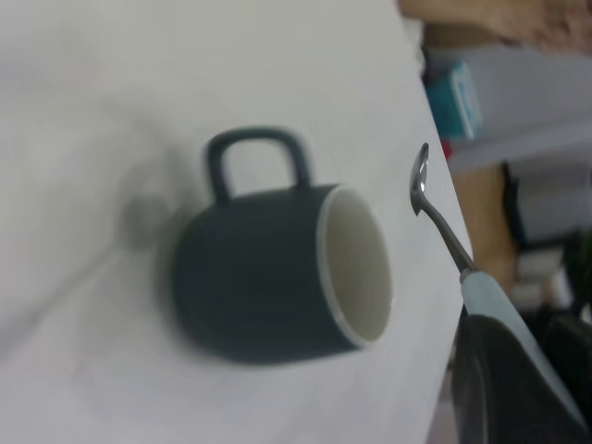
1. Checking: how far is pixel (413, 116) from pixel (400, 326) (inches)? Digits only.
11
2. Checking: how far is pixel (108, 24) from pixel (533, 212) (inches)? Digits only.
199
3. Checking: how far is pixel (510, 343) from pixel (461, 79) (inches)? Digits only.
60
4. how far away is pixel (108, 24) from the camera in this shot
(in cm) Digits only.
29
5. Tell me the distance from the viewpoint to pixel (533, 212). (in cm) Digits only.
489
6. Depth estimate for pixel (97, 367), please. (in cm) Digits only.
25
